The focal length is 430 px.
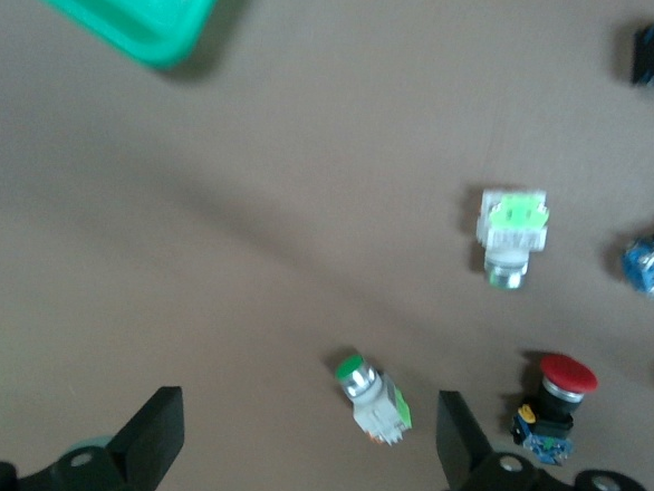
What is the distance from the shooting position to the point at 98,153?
304 millimetres

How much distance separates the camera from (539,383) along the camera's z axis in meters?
0.322

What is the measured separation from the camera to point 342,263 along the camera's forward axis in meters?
0.314

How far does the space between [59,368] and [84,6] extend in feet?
0.897

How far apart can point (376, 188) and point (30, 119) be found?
0.242 metres

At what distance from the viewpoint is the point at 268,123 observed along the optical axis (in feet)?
0.950

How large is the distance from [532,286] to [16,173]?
1.245 ft

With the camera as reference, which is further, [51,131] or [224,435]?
[224,435]

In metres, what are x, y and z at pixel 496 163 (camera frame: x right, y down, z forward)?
(0.113, -0.055, 0.286)

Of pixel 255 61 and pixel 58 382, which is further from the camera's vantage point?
pixel 58 382

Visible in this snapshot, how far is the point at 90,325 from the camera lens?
344 mm

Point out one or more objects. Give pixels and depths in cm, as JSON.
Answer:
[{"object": "green button", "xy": [373, 395], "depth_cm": 30.7}, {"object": "green tray", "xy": [134, 12], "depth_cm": 27.4}]

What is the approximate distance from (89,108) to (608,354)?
1.356 ft

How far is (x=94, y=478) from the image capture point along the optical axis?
98 millimetres

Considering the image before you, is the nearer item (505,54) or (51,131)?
(505,54)

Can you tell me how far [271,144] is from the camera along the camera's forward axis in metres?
0.293

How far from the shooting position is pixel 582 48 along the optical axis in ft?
0.860

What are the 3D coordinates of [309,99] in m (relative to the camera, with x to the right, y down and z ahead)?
(-0.011, -0.095, 0.283)
